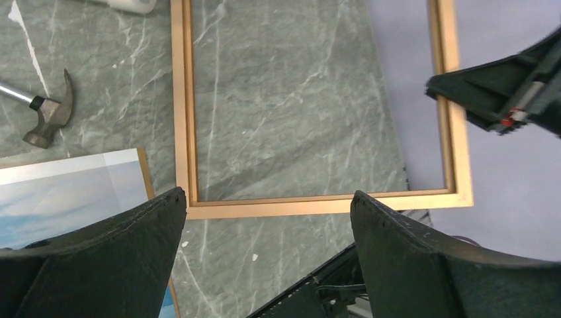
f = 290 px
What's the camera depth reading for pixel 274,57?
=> 464 mm
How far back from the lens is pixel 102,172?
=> 309 mm
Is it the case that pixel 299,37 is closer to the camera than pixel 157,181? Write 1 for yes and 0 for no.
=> 0
